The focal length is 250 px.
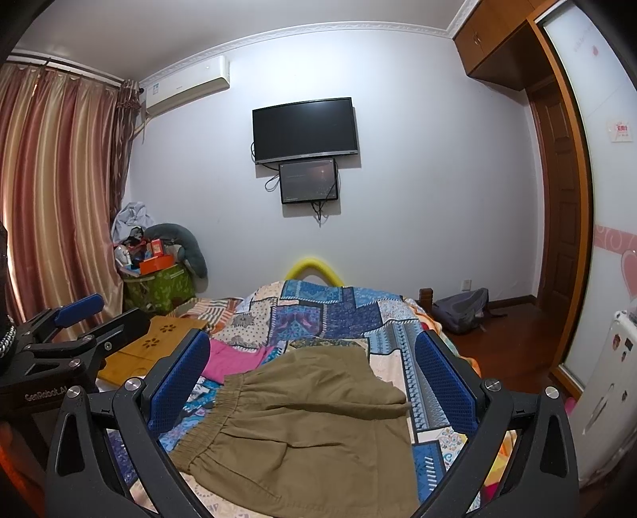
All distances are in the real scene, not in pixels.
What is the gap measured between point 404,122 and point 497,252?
4.239 feet

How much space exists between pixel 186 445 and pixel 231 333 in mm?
569

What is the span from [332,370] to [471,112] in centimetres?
212.4

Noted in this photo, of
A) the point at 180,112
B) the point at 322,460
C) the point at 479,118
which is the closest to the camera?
the point at 322,460

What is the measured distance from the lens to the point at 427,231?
166.3 cm

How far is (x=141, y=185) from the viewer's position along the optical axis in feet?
5.920

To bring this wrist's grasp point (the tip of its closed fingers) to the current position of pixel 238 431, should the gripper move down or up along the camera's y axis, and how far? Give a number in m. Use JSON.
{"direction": "down", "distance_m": 0.227}

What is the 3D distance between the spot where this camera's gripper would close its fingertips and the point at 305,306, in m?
0.825

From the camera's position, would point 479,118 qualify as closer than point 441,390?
No

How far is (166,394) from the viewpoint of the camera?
7.3 cm

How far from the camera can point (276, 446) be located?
0.289 metres

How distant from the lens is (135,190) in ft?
5.959

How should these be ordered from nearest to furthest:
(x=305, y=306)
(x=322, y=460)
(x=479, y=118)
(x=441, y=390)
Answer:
(x=441, y=390)
(x=322, y=460)
(x=305, y=306)
(x=479, y=118)

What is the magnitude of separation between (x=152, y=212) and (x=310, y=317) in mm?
1828

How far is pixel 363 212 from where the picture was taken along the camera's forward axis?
168.4 centimetres

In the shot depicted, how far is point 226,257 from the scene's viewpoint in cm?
186.2

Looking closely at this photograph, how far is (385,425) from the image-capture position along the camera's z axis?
373mm

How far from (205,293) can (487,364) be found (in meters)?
2.177

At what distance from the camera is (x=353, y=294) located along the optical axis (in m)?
0.993

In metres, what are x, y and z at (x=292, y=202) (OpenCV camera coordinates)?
(-0.130, -0.429, 1.663)

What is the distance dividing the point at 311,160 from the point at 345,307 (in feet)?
3.562

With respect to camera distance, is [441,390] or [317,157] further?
[317,157]

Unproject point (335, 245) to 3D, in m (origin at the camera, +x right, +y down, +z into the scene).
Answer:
(0.179, -0.137, 1.759)

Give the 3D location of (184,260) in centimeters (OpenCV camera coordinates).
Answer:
(-98.7, -3.1, 175.2)

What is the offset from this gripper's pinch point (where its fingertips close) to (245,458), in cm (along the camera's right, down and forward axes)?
(-9.4, 24.1, 13.1)

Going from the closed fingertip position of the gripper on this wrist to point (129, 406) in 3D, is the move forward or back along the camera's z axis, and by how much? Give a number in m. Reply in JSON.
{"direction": "back", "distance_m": 0.074}
